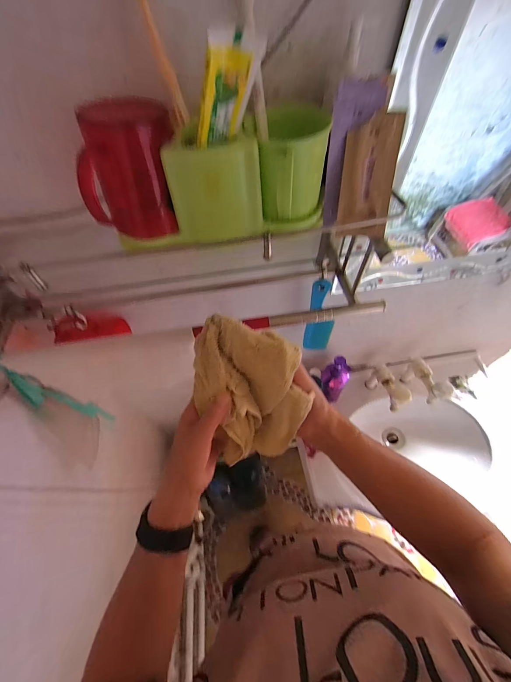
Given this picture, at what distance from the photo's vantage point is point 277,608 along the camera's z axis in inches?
9.83

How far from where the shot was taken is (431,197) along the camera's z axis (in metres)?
1.914

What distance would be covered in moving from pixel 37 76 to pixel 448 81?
6.639 feet

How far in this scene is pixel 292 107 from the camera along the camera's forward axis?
0.305m

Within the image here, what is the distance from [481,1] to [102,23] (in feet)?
6.065

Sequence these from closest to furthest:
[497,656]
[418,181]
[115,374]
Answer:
[497,656]
[115,374]
[418,181]

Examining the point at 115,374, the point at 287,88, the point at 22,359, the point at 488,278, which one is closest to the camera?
the point at 287,88

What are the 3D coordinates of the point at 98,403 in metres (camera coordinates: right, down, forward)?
(-0.388, 0.155, 0.705)

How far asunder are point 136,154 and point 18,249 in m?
0.199

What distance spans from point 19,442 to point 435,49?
0.736 metres

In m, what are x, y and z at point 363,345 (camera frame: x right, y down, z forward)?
(0.285, 0.012, 0.753)

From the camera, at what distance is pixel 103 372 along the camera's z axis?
70.3 cm

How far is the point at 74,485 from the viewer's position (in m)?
0.541

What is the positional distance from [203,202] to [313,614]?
0.383 meters

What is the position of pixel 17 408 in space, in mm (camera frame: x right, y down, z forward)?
(-386, 109, 462)

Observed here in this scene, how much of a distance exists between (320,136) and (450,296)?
51.9 cm

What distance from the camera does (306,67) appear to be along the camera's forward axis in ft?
0.918

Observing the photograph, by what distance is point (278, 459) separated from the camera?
1355mm

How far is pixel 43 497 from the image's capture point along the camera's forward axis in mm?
486

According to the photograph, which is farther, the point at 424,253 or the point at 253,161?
the point at 424,253

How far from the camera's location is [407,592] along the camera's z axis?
245 mm

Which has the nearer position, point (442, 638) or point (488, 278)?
point (442, 638)

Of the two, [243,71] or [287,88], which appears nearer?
[243,71]
